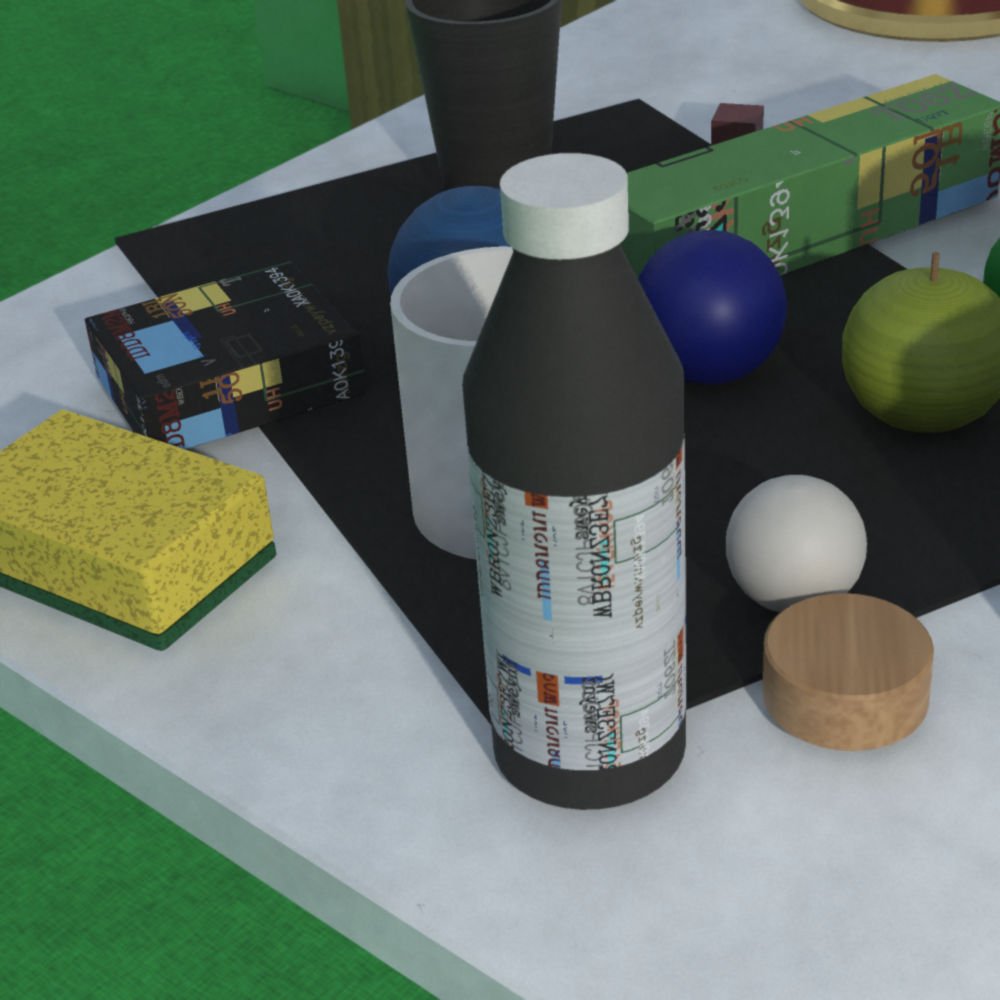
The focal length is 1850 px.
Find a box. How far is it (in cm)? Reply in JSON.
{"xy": [226, 356], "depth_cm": 67.9}
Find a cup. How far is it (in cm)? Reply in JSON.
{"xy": [487, 82], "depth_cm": 78.0}
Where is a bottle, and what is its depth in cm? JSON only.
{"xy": [578, 498], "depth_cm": 45.4}
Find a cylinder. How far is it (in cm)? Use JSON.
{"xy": [847, 671], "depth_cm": 52.3}
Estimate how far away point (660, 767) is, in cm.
51.5
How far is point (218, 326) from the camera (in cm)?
69.8
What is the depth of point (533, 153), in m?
0.811
